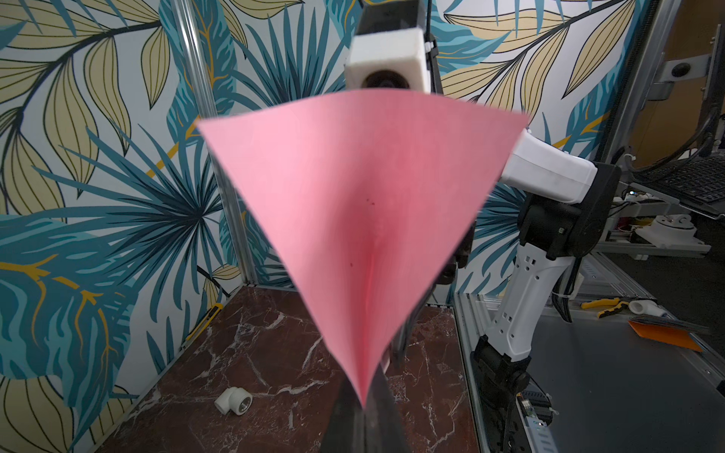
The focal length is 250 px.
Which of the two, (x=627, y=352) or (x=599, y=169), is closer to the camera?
(x=599, y=169)

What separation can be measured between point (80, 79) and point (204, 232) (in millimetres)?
409

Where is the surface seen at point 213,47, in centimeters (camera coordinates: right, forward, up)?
(-39.6, 67.2, 44.4)

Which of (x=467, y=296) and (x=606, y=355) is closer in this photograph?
(x=606, y=355)

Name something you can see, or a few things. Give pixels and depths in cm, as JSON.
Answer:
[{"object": "small white pipe elbow", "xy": [234, 400], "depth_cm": 52.3}]

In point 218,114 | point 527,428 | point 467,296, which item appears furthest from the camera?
point 467,296

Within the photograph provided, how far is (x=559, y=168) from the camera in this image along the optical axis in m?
0.321

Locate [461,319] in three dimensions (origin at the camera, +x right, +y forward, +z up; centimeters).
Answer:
(28.9, 73.7, -25.8)

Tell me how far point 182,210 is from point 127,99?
263mm

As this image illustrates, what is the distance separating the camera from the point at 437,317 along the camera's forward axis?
74.9 cm

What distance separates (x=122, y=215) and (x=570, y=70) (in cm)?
102.4

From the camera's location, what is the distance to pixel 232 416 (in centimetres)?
52.7

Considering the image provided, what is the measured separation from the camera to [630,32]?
516 millimetres

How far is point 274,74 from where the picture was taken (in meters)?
0.666

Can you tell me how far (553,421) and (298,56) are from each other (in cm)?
94.6

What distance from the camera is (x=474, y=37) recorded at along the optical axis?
55.8 centimetres

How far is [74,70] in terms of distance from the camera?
457 millimetres

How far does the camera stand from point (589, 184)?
0.346 metres
